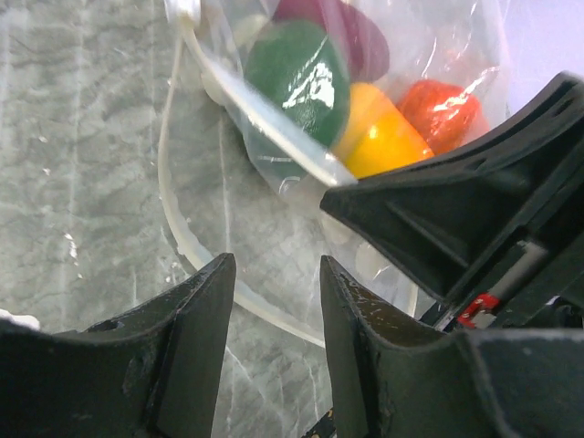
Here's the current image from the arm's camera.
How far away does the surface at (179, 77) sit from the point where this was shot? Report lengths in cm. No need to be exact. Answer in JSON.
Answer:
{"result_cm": 21}
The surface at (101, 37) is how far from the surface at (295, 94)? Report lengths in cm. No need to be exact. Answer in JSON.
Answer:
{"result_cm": 10}
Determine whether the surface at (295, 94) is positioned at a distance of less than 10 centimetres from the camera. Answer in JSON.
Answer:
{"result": false}
